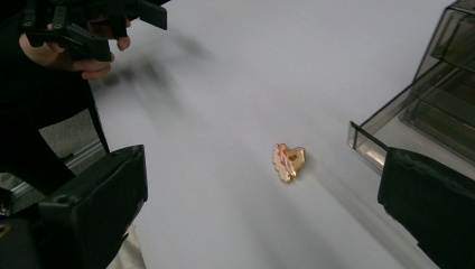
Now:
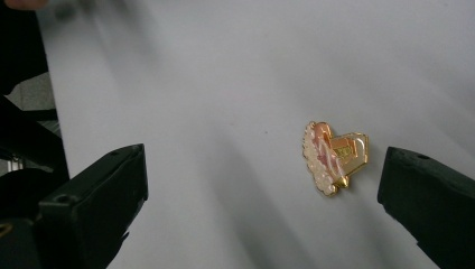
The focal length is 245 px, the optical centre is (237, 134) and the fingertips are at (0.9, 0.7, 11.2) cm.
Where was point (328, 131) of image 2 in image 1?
[285, 148]
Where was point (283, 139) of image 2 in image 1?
[261, 154]
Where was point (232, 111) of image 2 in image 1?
[231, 141]
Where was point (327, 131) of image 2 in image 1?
[285, 148]
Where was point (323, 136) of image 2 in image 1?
[283, 150]
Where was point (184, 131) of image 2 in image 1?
[200, 154]
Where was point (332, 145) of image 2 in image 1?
[287, 155]
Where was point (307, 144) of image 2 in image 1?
[274, 156]
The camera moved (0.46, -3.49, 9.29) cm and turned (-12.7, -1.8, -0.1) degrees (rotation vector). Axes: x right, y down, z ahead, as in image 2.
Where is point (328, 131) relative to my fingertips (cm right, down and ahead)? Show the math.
Same point in image 1: (285, 148)
Lens distortion: small
Corrected for the turn = (285, 148) rotated by (12.7, 1.8, 0.1) degrees = (294, 93)
Shift in y = 93 − 131 = -38 px
Pixels from centre = 93 − 134 = -41 px
Depth = (focal length × move down − pixels from centre × move ahead) ÷ shift = (245 × (-3.49) − (-41) × 9.29) ÷ (-38) = (-855.05 − (-380.89)) ÷ (-38) = -474.16 ÷ (-38) = 12.5 cm
Right of the camera = (x − centre x) × depth ÷ focal length = (328 − 237) × 12.5 ÷ 245 = 4.6 cm
Down from the camera = (y − centre y) × depth ÷ focal length = (131 − 134) × 12.5 ÷ 245 = -0.2 cm
Offset = (right, down, depth) − fingertips = (4.6, -0.2, 12.5) − (0.9, 0.7, 11.2) = (3.7, -0.9, 1.3) cm
Between the fingers? maybe
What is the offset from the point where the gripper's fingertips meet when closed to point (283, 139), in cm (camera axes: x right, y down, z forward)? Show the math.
Same point in image 1: (261, 154)
Lens distortion: small
Corrected for the turn = (261, 154) rotated by (12.7, 1.8, 0.1) degrees = (269, 99)
Shift in y = 99 − 139 = -40 px
Pixels from centre = 99 − 134 = -35 px
Depth = (focal length × move down − pixels from centre × move ahead) ÷ shift = (245 × (-3.49) − (-35) × 9.29) ÷ (-40) = (-855.05 − (-325.15)) ÷ (-40) = -529.9 ÷ (-40) = 13.2 cm
Right of the camera = (x − centre x) × depth ÷ focal length = (283 − 237) × 13.2 ÷ 245 = 2.5 cm
Down from the camera = (y − centre y) × depth ÷ focal length = (139 − 134) × 13.2 ÷ 245 = 0.3 cm
Offset = (right, down, depth) − fingertips = (2.5, 0.3, 13.2) − (0.9, 0.7, 11.2) = (1.6, -0.4, 2.0) cm
Between the fingers? no
